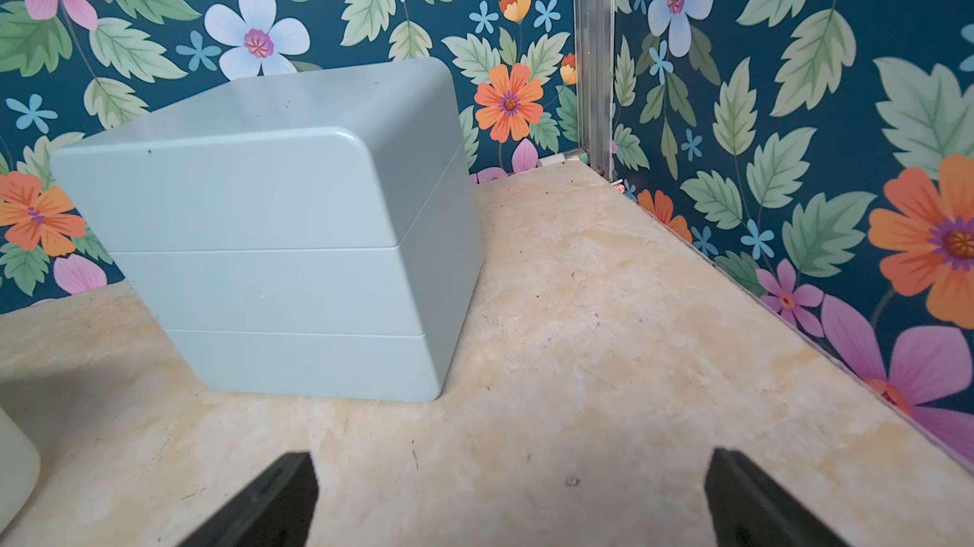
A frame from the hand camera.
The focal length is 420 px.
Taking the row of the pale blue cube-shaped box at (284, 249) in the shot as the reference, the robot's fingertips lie below it.
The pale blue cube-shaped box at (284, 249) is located 6.4 in from the end effector's fingertips.
